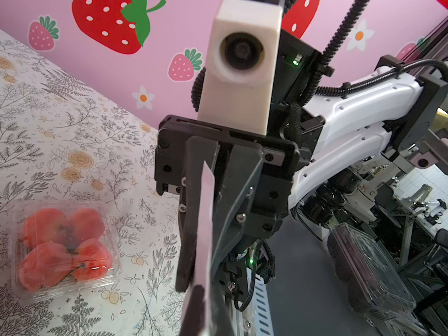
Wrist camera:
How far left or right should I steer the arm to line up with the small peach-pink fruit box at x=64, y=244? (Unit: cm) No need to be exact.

left by 15

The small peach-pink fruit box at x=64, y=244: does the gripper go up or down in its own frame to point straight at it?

down

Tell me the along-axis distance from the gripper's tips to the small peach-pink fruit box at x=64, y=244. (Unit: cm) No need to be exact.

12

